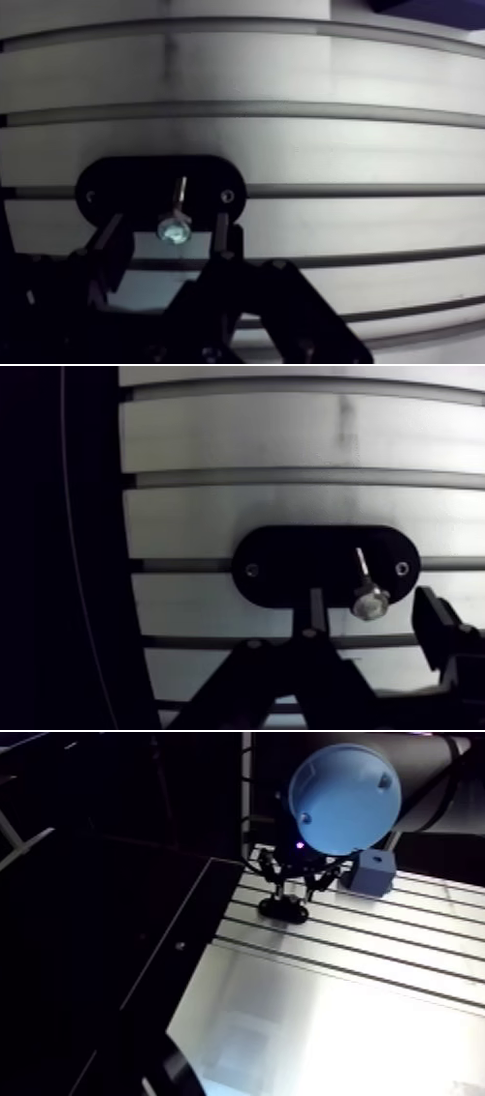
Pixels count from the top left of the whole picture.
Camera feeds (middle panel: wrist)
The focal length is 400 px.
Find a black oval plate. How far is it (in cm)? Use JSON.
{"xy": [279, 568], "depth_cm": 21.1}
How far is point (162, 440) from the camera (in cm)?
20.1
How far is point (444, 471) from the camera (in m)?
0.211
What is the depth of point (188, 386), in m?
0.197
